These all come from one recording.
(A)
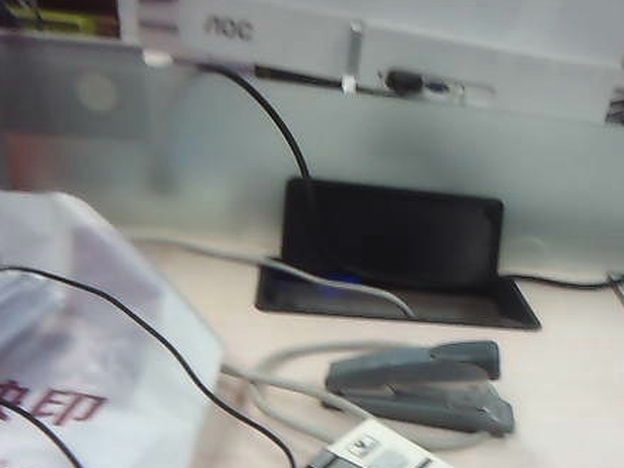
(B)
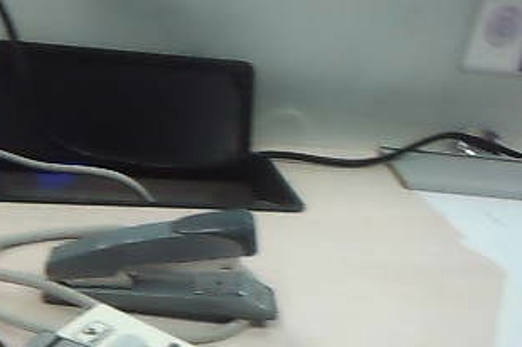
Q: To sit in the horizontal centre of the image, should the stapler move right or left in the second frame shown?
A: Right.
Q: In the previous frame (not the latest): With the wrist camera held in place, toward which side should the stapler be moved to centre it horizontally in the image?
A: Left.
